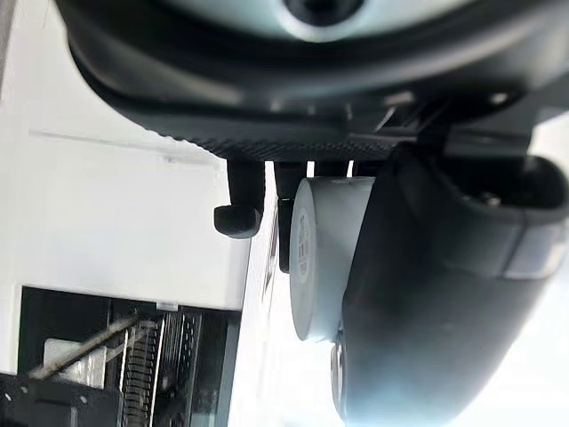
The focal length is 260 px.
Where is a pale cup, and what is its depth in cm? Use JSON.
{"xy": [320, 268], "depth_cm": 7.9}
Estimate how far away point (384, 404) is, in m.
0.065
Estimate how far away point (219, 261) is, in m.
0.712
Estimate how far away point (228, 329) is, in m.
0.720
